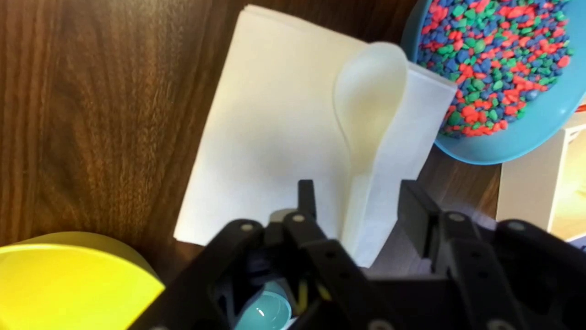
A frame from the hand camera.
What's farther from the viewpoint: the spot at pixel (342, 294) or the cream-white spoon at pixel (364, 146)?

cream-white spoon at pixel (364, 146)

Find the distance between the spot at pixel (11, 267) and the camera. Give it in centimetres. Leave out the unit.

25.9

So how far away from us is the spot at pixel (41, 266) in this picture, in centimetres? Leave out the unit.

26.7

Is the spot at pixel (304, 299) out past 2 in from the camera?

yes

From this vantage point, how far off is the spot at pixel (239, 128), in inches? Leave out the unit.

6.2

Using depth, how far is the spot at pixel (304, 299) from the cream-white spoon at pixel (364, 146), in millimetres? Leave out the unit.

97

